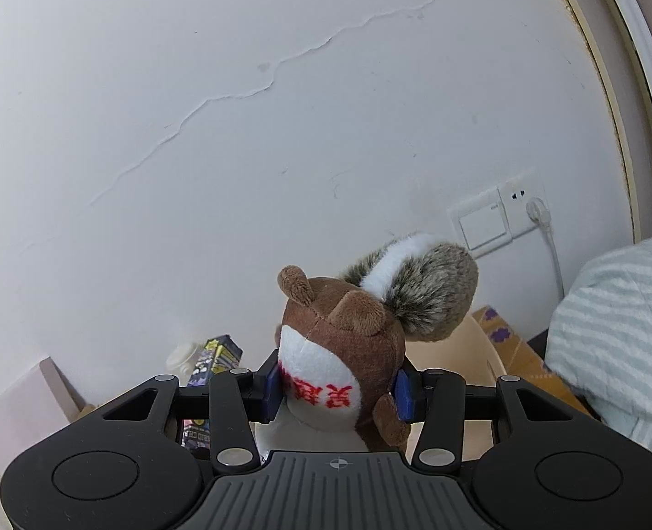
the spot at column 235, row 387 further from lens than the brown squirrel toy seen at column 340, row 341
no

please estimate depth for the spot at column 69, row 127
Depth: 40.4cm.

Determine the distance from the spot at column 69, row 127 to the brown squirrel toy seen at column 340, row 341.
Looks like 56.9cm.

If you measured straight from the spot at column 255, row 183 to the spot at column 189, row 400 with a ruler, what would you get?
That's roughly 39.9cm.

